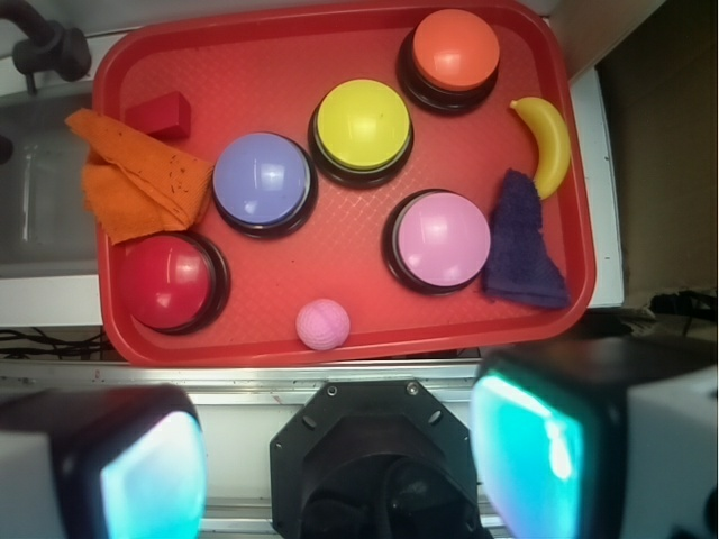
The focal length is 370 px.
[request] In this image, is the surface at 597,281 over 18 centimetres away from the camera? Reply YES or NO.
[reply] YES
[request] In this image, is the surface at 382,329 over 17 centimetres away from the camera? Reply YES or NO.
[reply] YES
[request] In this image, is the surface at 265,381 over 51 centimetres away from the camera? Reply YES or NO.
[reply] NO
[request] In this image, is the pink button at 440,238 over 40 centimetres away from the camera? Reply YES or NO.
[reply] NO
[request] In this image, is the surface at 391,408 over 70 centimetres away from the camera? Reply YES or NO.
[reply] NO
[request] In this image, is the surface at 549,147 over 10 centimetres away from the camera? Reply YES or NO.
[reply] YES
